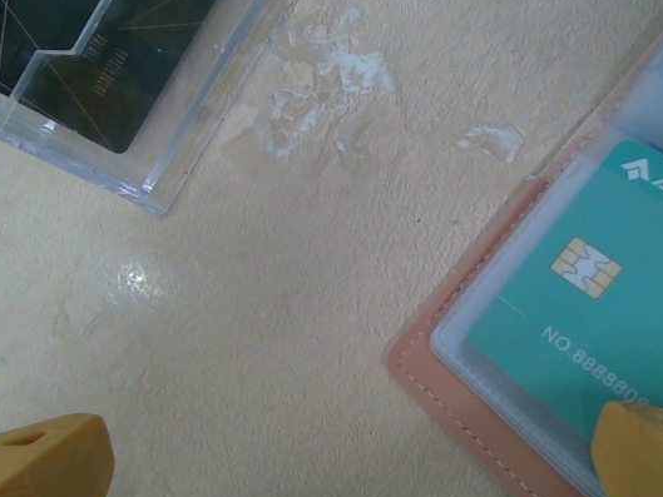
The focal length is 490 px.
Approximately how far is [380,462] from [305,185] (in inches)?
2.94

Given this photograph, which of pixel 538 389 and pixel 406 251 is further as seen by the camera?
pixel 406 251

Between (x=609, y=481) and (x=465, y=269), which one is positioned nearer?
(x=609, y=481)

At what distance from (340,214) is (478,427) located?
0.206 ft

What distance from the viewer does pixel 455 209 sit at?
0.397 feet

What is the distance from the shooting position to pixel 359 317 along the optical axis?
125 mm

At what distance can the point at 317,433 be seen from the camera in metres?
0.12

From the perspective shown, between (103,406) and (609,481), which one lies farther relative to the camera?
(103,406)

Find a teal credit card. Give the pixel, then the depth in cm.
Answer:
(624,279), 9.7 cm

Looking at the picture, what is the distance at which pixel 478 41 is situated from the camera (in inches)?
4.97

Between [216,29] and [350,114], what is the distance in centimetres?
5.8

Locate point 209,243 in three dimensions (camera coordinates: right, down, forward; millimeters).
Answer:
(-36, -1, 146)

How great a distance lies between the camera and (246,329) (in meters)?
0.14

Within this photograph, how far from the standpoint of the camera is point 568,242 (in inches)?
4.05

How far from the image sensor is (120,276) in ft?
0.51

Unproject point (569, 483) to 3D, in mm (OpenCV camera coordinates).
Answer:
(50, 50, 100)

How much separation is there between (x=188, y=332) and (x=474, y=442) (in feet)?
0.28

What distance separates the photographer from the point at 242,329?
13.7 centimetres
